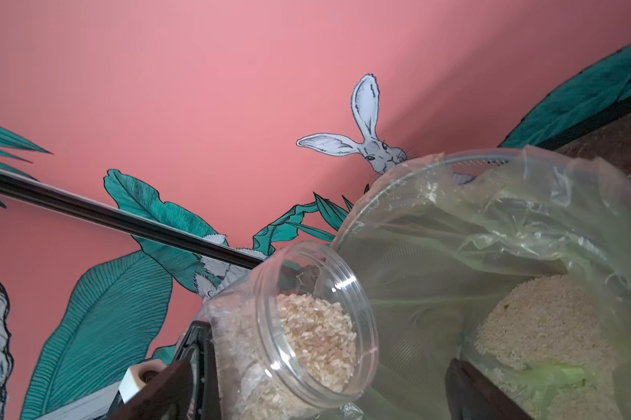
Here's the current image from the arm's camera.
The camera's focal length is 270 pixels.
1. Tell me the sideways distance I'd have to cover to line up with the lidless squat jar at [270, 393]. Use a full sentence.
The off-center distance of the lidless squat jar at [270, 393] from the gripper centerline is 27 millimetres left.
2. Can you see if the bagged bin at [439, 245] is left of the fingertips?
No.
3. What's the approach distance from the fingertips to the bagged bin at [439, 245]? Use a full sentence.
Only counting the approach direction, the bagged bin at [439, 245] is forward of the fingertip plane by 189 millimetres.
4. In this picture, how far from the camera is the lidless squat jar at [270, 393]? Use a full sentence.
The camera is separated from the lidless squat jar at [270, 393] by 153 millimetres.
